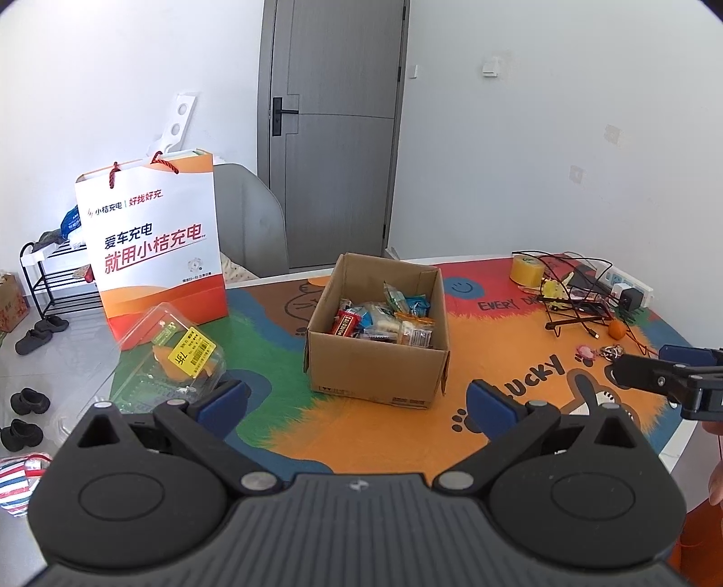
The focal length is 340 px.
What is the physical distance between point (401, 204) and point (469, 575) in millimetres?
2151

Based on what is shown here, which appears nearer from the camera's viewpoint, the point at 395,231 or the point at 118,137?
the point at 118,137

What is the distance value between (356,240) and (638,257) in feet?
5.84

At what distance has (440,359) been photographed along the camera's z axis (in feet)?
1.11

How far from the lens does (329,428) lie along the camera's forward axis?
36.3 centimetres

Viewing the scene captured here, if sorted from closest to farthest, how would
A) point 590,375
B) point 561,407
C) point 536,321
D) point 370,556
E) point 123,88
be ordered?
point 370,556
point 561,407
point 590,375
point 536,321
point 123,88

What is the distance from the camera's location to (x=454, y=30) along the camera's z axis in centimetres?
119.4

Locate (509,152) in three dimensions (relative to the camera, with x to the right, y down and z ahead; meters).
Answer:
(0.597, -0.591, 1.132)

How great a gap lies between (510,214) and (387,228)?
46.13 inches

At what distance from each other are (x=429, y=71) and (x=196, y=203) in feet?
5.47

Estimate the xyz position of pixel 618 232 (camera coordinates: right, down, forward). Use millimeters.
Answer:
(771, -209, 755)

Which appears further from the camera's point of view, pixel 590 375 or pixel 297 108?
pixel 297 108

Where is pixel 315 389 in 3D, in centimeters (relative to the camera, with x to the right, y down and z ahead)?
(-5.2, 10.6, 40.2)

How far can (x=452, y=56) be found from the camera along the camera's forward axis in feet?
4.19

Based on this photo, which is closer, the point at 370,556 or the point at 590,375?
the point at 370,556

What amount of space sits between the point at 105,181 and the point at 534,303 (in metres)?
0.77

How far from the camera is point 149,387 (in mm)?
369

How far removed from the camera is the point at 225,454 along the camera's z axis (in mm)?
67

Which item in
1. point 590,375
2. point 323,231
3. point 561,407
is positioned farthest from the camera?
point 323,231

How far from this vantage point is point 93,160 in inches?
51.91

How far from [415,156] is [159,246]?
1.70m

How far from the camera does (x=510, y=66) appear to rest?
97.7 cm

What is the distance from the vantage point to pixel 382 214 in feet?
7.28
